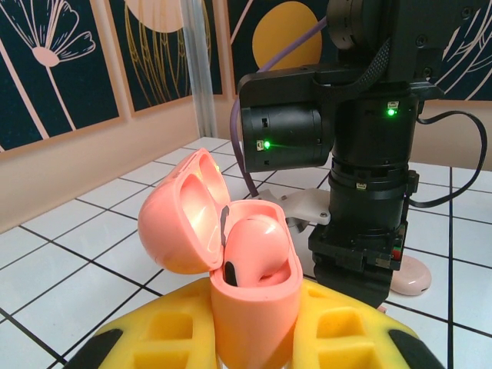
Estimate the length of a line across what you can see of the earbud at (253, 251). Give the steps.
Real size ≈ 1.5 cm
Endpoints: (225, 247), (287, 256)
Apparent size = √((287 − 225)² + (256 − 247)²) = 63 px
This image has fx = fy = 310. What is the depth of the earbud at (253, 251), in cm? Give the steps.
Depth = focal length × real size / apparent size = 310 × 1.5 / 63 = 7.4 cm
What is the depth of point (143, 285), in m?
0.353
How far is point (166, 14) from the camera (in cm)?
73.7
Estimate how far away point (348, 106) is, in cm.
20.7
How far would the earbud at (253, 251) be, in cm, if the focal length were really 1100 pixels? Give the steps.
Depth = focal length × real size / apparent size = 1100 × 1.5 / 63 = 26.2 cm
